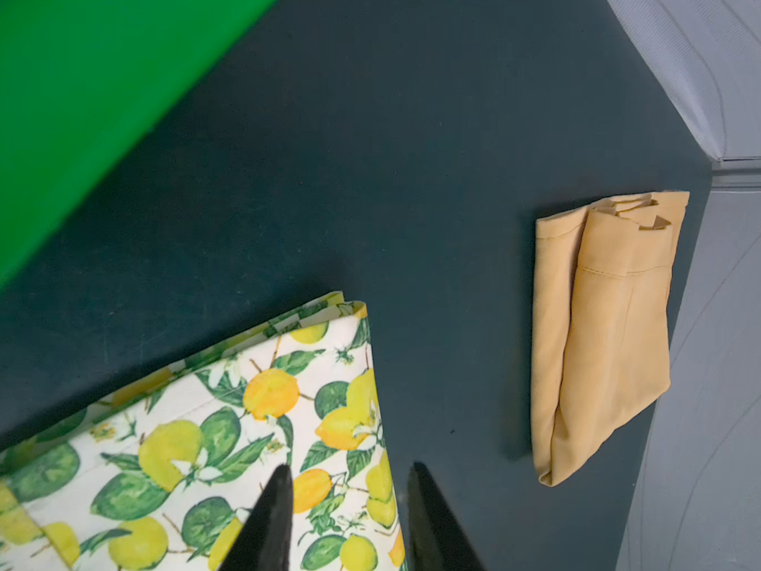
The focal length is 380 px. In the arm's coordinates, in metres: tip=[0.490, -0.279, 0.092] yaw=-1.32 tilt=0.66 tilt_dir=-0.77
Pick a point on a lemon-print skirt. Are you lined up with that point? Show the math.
Lemon-print skirt: pixel (91, 527)
Spot straight below the gripper: (254, 398)
Gap right in the picture ≈ -0.055 m
Gap up in the picture ≈ -0.030 m
Picture right, in the arm's axes = (cos(yaw), sin(yaw)) = (cos(-1.32), sin(-1.32)) = (0.248, -0.969)
Picture up, in the arm's axes = (-sin(yaw), cos(yaw)) = (0.969, 0.248)
Move = gap right * picture right + gap up * picture up = -0.055 * (0.248, -0.969) + (-0.030) * (0.969, 0.248) = (-0.043, 0.046) m
Target = tip + move = (0.490, -0.279) + (-0.043, 0.046) = (0.447, -0.233) m
Distance to move = sqrt((-0.043)^2 + 0.046^2) = 0.063 m
Lined up (within 0.02 m)? 0.063 >= 0.02, so no
